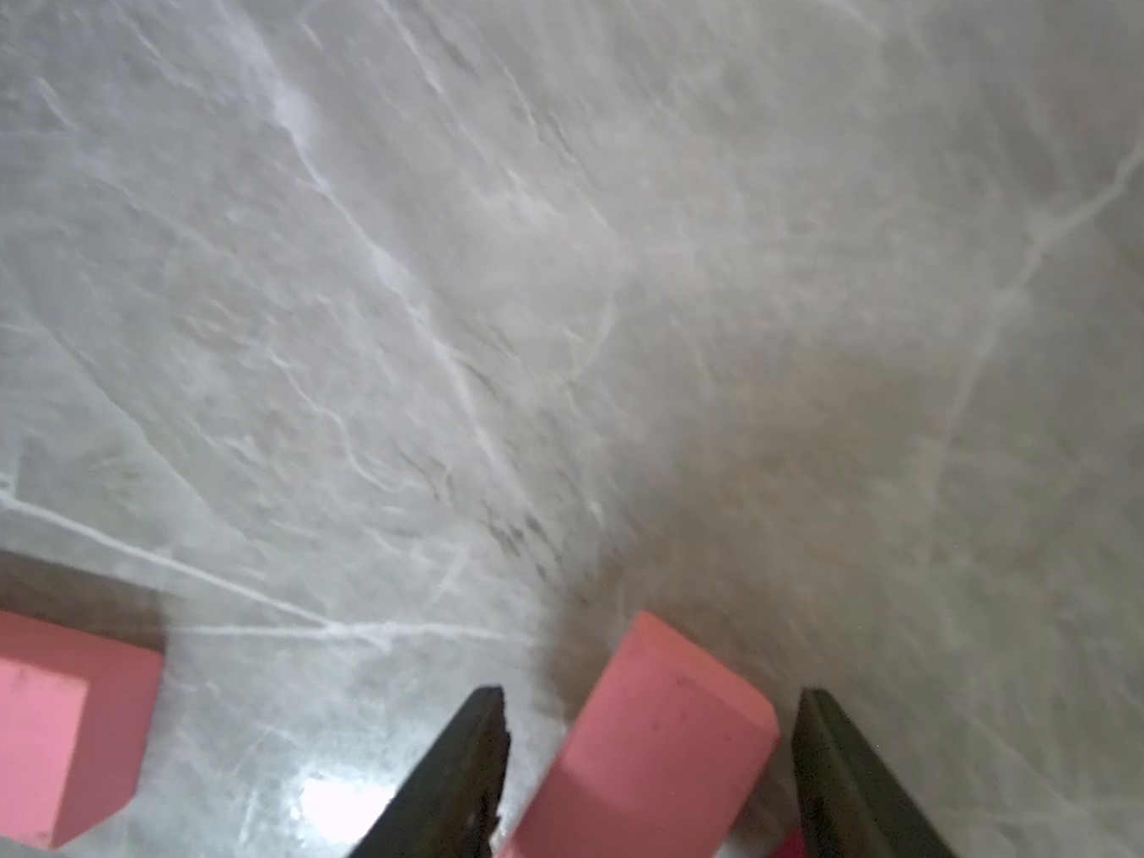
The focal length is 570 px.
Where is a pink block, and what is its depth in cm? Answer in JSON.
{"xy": [675, 735], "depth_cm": 9.1}
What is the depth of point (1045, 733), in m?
0.101
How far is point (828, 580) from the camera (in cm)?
10.7
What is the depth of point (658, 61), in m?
0.117
